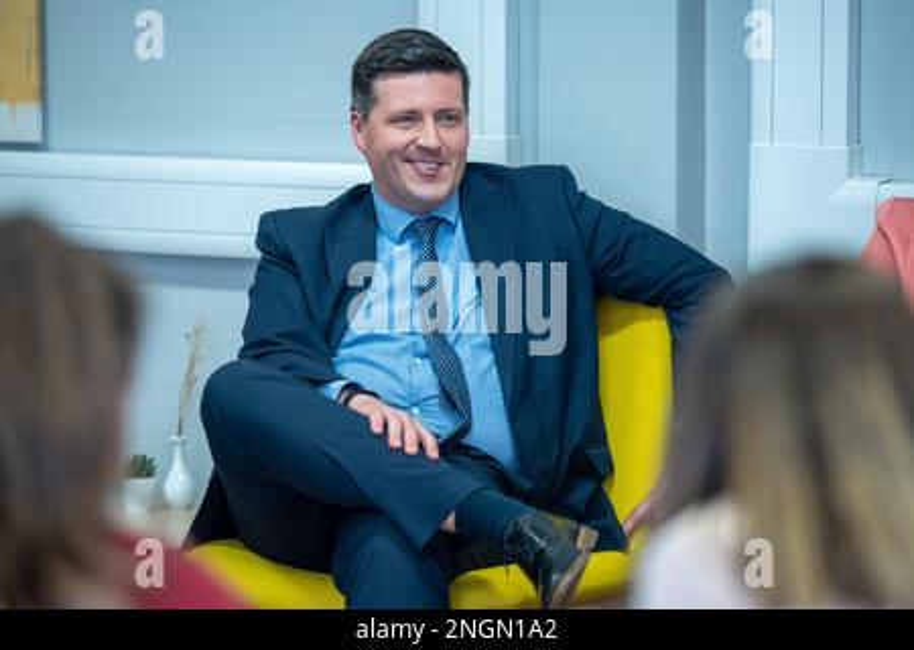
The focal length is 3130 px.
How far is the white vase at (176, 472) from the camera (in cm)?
715.0
